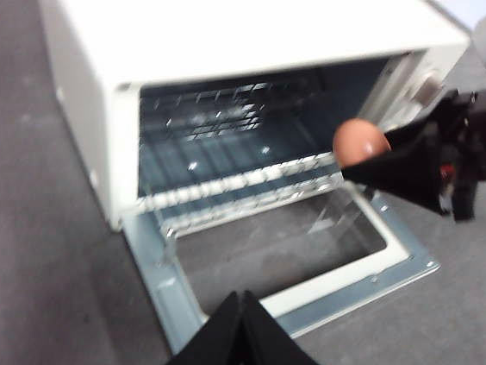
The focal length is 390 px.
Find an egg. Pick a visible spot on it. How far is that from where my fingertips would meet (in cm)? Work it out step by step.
Where the fingertips would meet: pixel (244, 301), depth: about 12.3 cm
Egg: pixel (358, 140), depth: about 36.3 cm
Ahead = object depth - fingertip depth = 36.3 - 12.3 = 24.0 cm
Right of the fingertips: about 10.7 cm
Down from the fingertips: about -9.2 cm
Distance = sqrt(ahead^2 + right^2 + down^2) = sqrt(24.0^2 + 10.7^2 + (-9.2)^2) = 27.8 cm
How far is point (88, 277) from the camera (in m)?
0.368
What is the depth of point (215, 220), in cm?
41.3
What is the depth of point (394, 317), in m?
0.421
